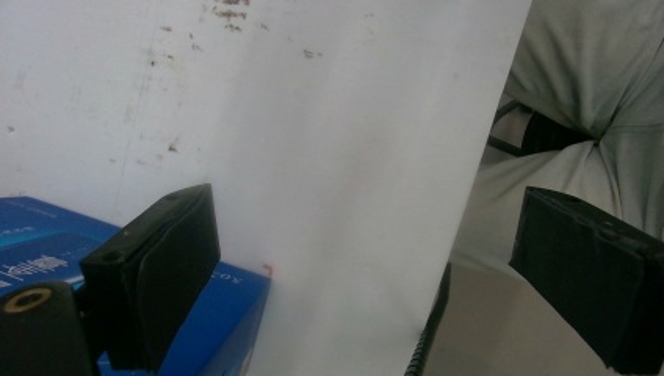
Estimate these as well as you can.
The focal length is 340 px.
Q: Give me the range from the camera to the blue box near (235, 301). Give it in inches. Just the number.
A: 9.7
